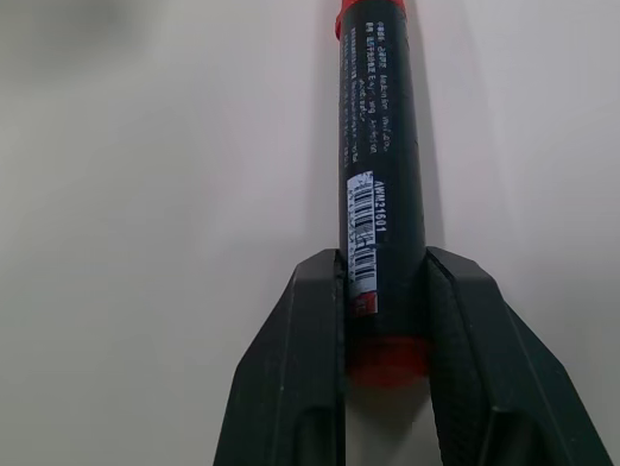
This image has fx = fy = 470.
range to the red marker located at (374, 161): 95 mm.
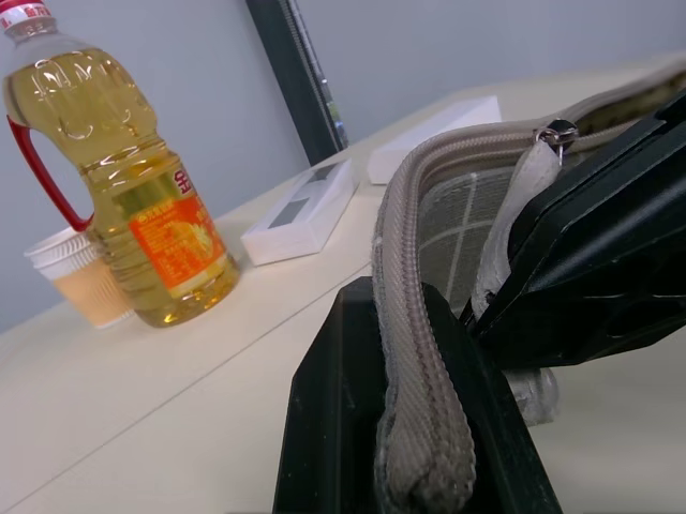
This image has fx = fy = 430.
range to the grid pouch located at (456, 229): 101 mm.
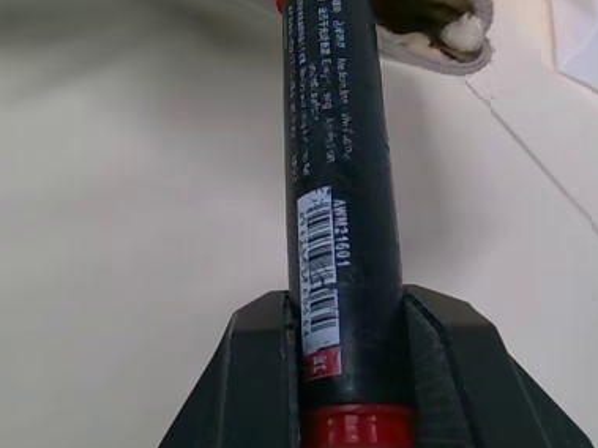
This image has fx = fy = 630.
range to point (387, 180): 103 mm.
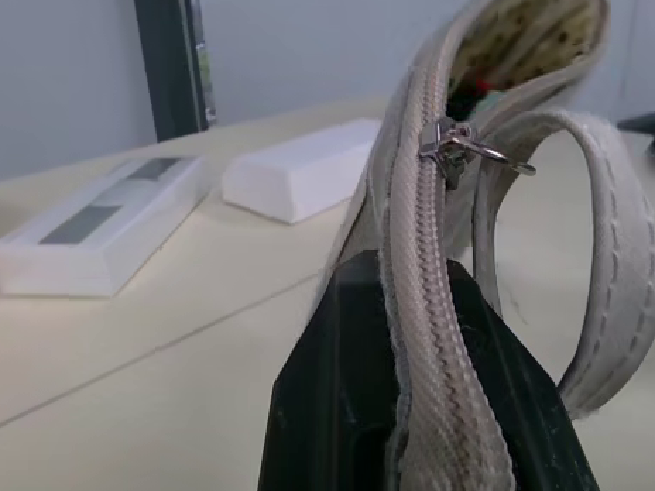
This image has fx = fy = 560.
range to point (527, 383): 60 mm.
